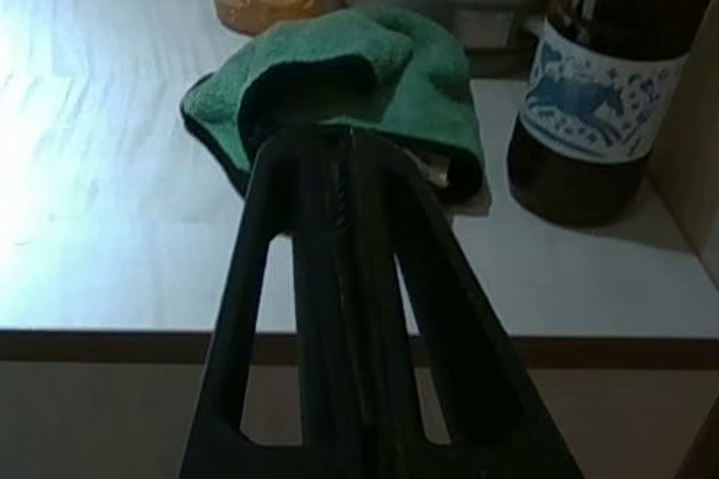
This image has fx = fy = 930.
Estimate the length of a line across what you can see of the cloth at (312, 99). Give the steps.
Actual span ~ 14.8 cm
Edges: (186, 94), (472, 106)
Span in the image = sqrt((472 - 186)**2 + (106 - 94)**2) = 286 px
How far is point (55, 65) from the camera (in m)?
0.530
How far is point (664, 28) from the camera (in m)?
0.381
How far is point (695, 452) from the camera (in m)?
0.443
